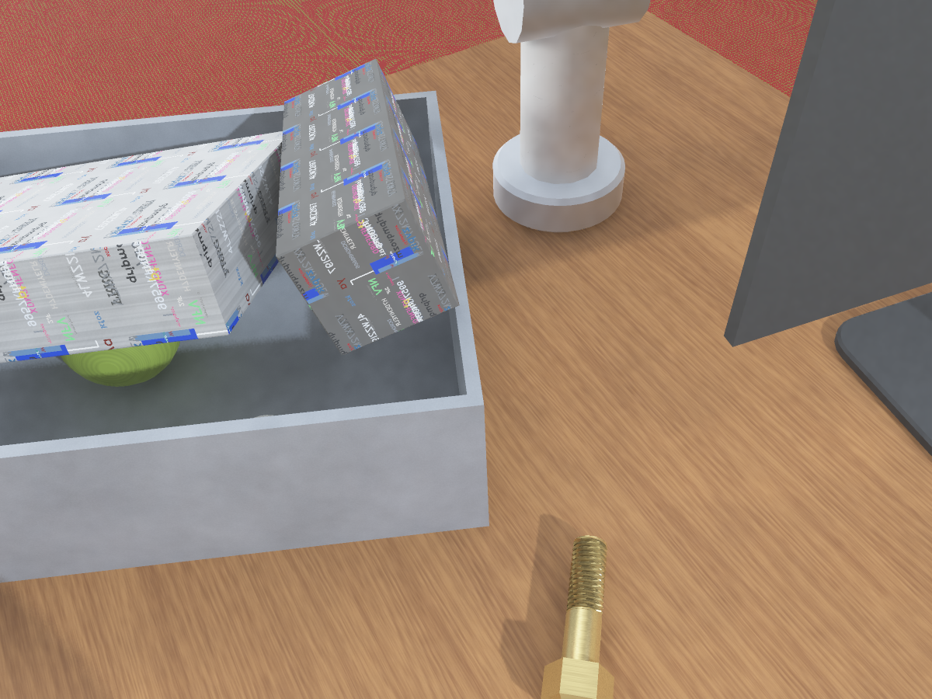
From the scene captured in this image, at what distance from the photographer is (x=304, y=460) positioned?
43.1 cm

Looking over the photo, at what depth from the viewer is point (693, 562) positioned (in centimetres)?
48.0

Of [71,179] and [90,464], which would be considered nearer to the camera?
[90,464]

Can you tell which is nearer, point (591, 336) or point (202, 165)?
point (202, 165)

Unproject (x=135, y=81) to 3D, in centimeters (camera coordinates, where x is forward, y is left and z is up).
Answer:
(212.1, 85.4, 69.2)

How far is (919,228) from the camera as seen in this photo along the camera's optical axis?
15.00 inches

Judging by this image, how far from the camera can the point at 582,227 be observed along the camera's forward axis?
0.68 meters

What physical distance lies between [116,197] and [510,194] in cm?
30.9

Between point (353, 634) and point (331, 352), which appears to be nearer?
point (353, 634)

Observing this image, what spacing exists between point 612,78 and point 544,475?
488 millimetres

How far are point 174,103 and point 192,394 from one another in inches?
66.39

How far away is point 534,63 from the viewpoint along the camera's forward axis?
0.60 meters

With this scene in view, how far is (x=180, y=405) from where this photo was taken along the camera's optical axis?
1.875ft

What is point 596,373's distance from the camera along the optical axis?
1.899 ft

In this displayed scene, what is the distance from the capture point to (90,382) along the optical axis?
0.59m

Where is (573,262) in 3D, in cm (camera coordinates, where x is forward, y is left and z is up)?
(65.7, -8.6, 7.0)

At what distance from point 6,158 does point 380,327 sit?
0.37 m
